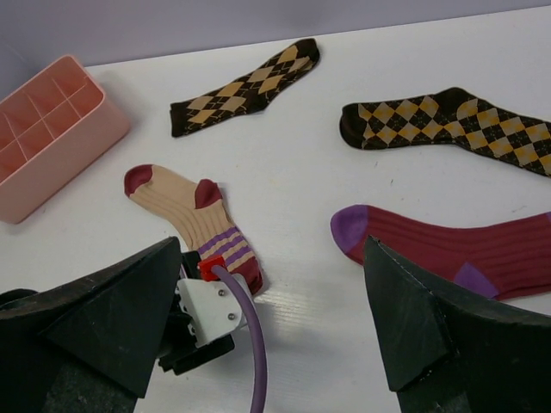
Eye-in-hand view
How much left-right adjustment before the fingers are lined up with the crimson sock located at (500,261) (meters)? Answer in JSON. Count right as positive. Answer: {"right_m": 0.247}
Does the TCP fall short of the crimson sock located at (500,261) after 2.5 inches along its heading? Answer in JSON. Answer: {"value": true}
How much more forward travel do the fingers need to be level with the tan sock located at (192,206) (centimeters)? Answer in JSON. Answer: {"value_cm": 25.2}
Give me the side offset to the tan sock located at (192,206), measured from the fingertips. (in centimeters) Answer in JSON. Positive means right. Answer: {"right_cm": -13.6}
